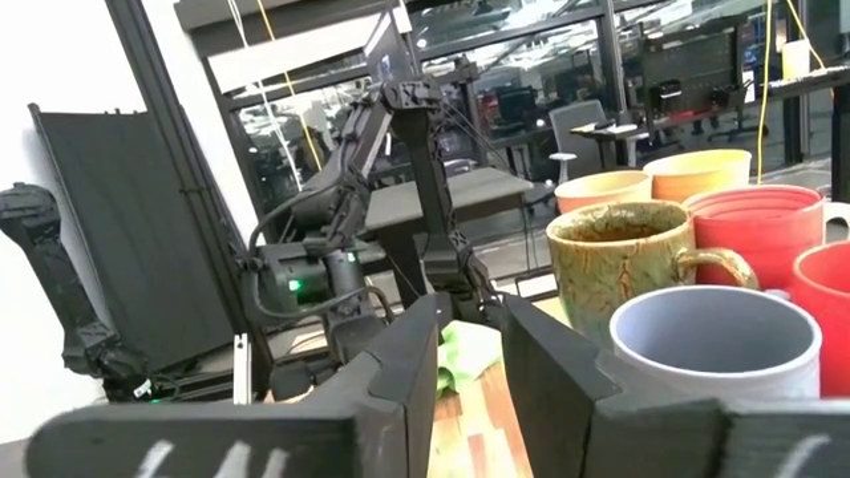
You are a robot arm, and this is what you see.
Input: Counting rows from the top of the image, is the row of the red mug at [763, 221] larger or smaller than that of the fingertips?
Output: smaller
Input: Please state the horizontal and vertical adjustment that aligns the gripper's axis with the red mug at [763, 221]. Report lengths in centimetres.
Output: right 21.0 centimetres, down 3.4 centimetres
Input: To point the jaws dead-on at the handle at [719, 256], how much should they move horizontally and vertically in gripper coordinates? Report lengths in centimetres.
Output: right 16.3 centimetres, down 4.6 centimetres
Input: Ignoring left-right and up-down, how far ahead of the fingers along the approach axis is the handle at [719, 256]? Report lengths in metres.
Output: approx. 0.144 metres
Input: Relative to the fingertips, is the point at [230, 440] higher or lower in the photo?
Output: lower
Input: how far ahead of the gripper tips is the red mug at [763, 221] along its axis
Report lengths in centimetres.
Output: approx. 17.7 centimetres
